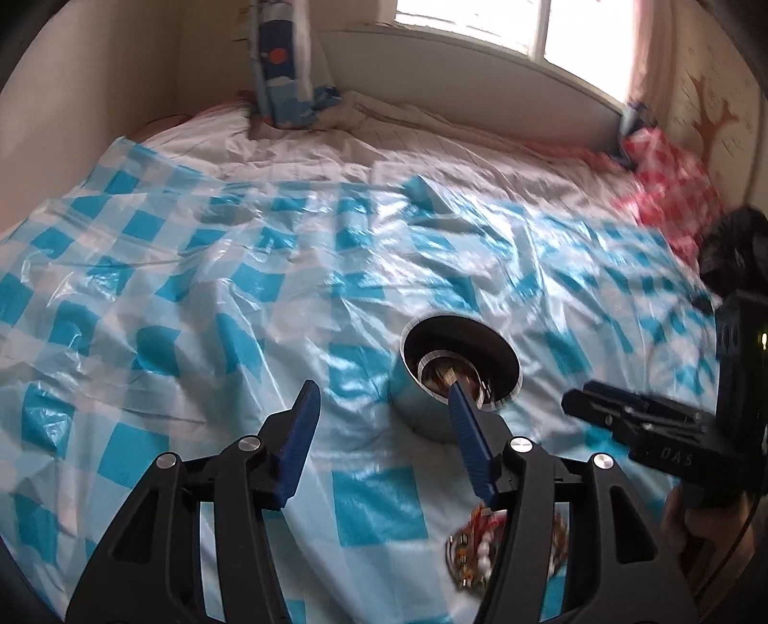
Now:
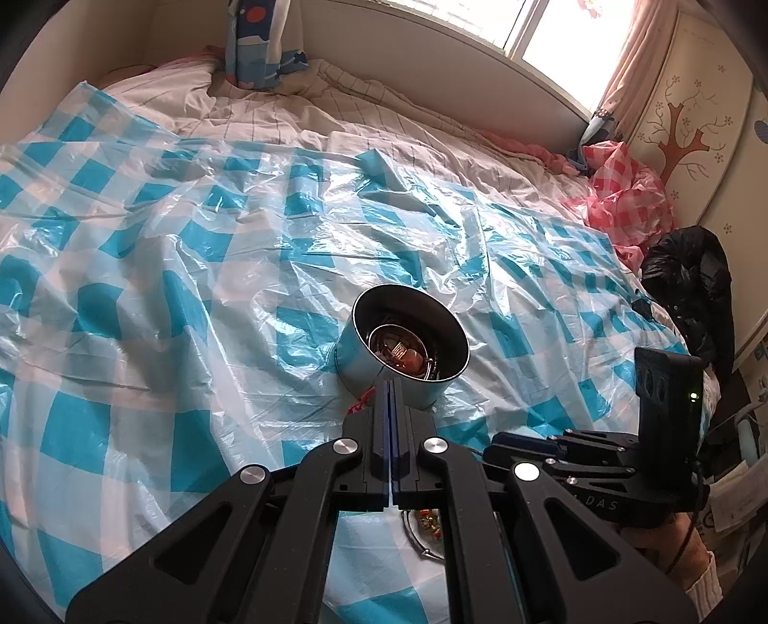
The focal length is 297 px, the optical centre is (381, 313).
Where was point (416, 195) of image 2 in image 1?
[465, 216]
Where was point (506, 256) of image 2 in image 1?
[560, 270]
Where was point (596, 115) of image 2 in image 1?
[629, 106]
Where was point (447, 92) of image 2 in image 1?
[482, 106]
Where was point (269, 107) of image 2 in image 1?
[309, 145]
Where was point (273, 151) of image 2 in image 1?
[319, 188]
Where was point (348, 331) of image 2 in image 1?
[398, 362]
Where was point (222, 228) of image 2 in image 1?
[273, 268]
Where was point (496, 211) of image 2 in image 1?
[547, 223]
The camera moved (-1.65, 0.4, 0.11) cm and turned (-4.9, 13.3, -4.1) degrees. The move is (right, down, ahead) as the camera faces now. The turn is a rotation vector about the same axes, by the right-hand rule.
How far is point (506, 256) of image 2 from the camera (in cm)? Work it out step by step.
Same point in image 1: (560, 270)
Lens distortion: too large to triangulate
Depth ≈ 42.7 cm
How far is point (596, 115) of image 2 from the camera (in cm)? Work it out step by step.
Same point in image 1: (629, 106)
Lens distortion: too large to triangulate
Depth ≈ 88.5 cm
